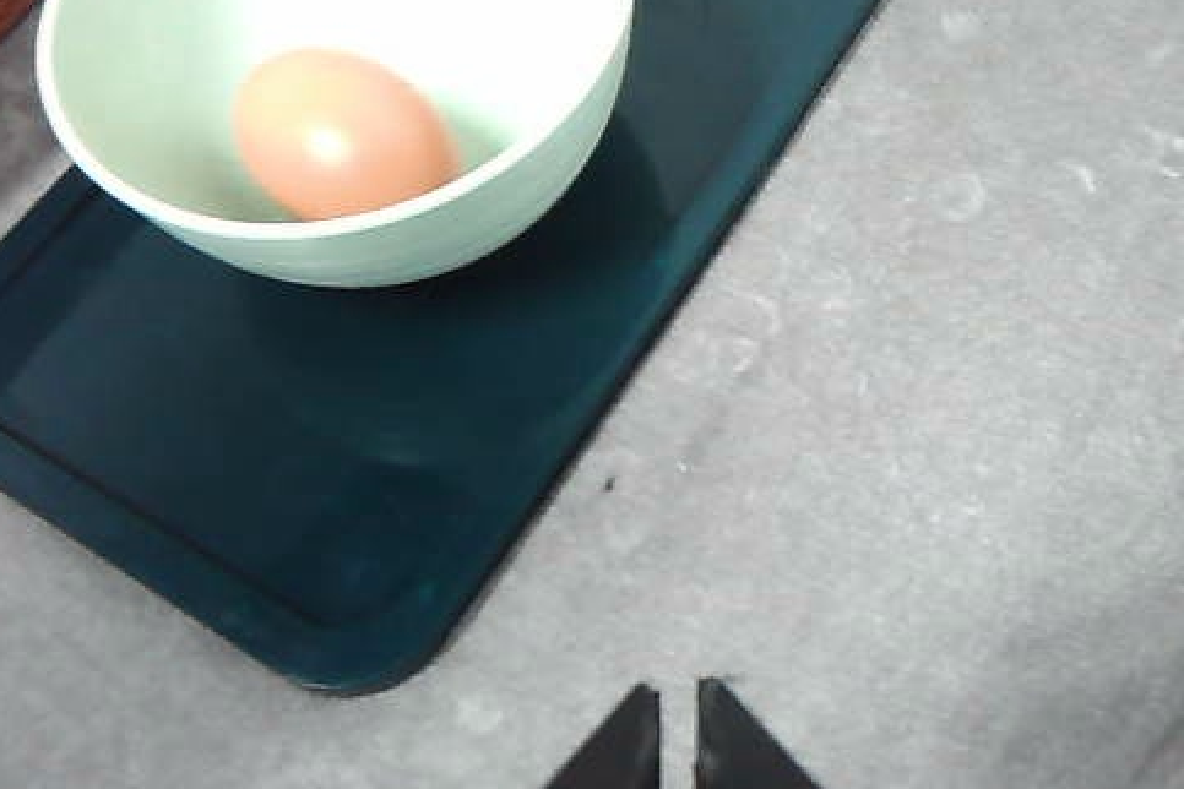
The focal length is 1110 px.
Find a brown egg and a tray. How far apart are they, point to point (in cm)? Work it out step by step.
Brown egg: pixel (337, 135), depth ≈ 24.9 cm
Tray: pixel (314, 466), depth ≈ 26.4 cm
Offset across the image ≈ 7.5 cm
Depth offset = 26.4 - 24.9 = 1.5 cm
Distance = sqrt(offset across the image^2 + depth offset^2) = sqrt(7.5^2 + 1.5^2) = 7.6 cm
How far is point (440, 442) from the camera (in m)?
0.264
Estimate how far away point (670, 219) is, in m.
0.284
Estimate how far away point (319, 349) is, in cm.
27.6
